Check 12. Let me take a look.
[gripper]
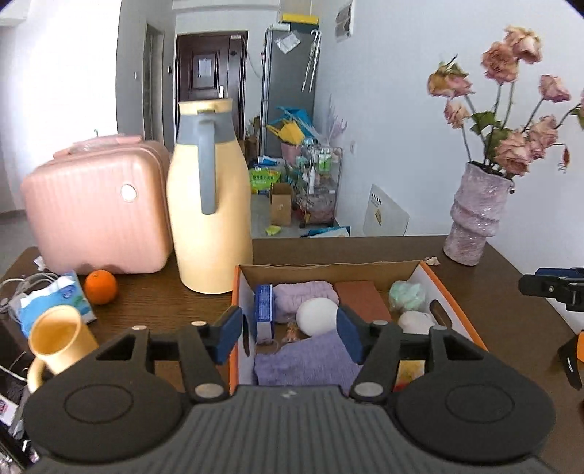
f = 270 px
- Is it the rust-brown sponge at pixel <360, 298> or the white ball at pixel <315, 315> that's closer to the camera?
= white ball
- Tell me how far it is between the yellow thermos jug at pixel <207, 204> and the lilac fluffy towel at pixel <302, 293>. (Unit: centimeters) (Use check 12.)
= 19.3
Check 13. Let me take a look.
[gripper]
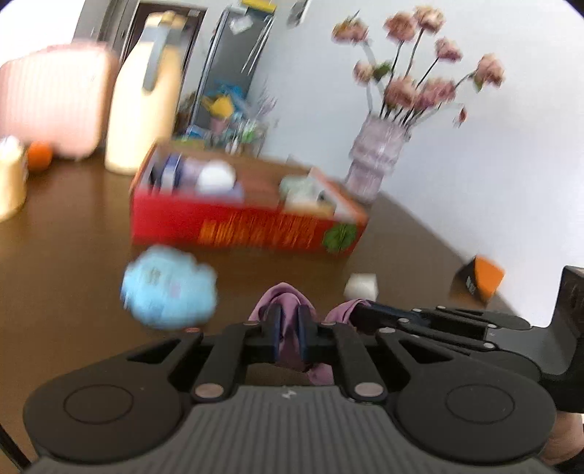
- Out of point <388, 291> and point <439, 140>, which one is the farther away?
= point <439, 140>
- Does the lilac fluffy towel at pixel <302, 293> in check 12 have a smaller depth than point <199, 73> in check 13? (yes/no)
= Yes
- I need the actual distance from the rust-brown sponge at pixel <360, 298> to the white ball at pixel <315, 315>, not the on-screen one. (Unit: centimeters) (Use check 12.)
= 9.8
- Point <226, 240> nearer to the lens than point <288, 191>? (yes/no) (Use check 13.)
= Yes
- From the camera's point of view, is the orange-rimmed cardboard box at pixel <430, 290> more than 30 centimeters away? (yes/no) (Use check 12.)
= Yes
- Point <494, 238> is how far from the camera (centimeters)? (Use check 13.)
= 56.1
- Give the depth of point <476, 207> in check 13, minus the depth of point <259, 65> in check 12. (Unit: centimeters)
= -313.2
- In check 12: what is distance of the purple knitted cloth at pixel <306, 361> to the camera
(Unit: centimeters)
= 31.0
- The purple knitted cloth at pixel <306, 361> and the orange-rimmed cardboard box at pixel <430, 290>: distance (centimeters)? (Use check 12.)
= 25.1
